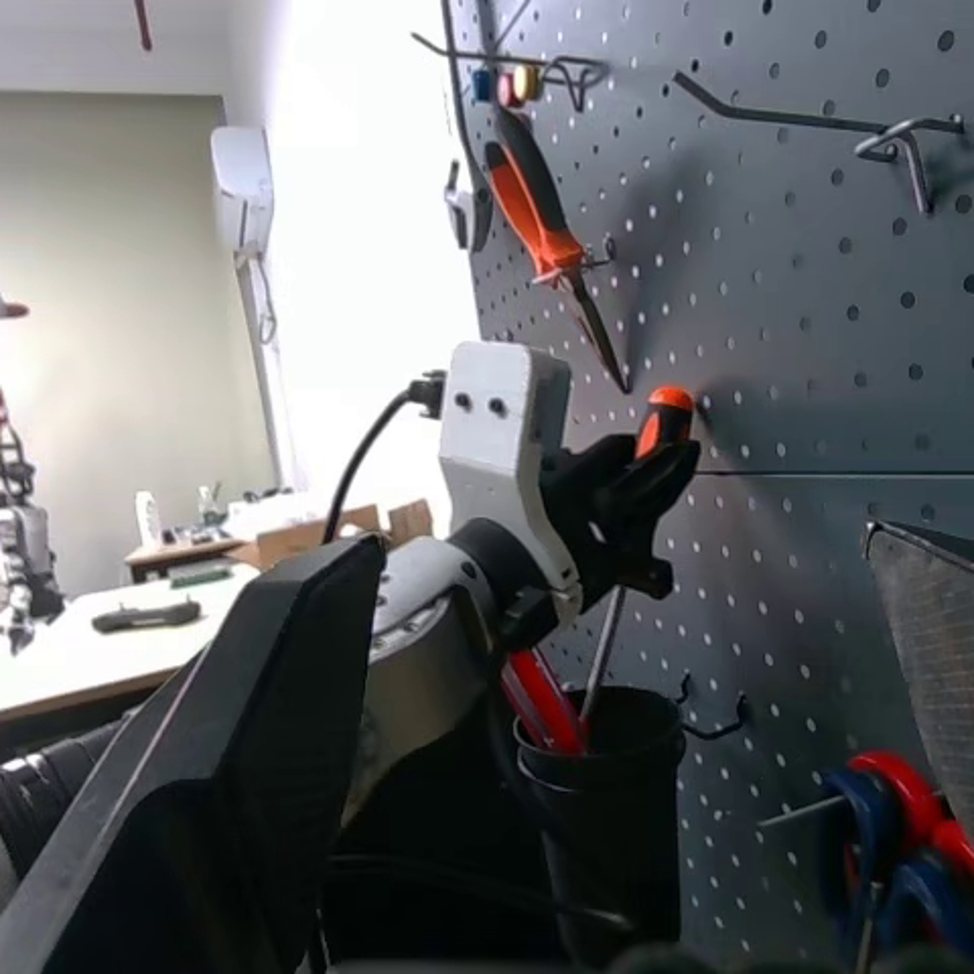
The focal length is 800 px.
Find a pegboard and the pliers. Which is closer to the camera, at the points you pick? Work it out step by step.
Pegboard: pixel (972, 370), depth ~ 23.6 cm
Pliers: pixel (522, 181), depth ~ 41.3 cm
Comparison: 23.6 < 41.3
Closer: pegboard
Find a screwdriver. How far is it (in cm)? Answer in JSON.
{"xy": [666, 425], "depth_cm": 37.2}
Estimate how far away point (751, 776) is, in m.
0.385
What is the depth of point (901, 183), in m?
0.245
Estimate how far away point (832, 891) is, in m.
0.313
